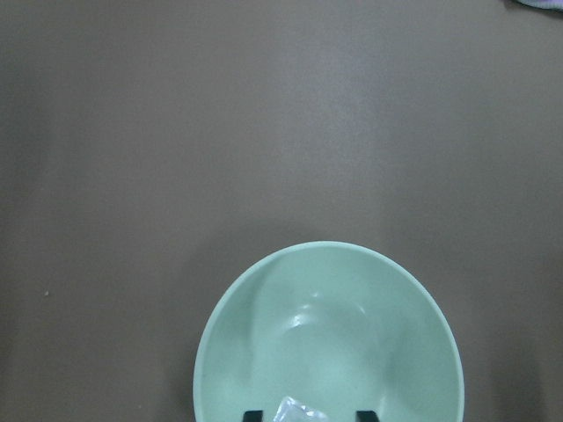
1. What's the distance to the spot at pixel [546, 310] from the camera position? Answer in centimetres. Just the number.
29.4
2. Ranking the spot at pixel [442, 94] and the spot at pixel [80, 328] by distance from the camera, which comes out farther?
spot at pixel [442, 94]
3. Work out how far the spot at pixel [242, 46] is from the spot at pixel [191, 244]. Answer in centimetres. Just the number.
16.5
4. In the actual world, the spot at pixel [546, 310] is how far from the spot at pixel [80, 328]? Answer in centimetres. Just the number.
31.3
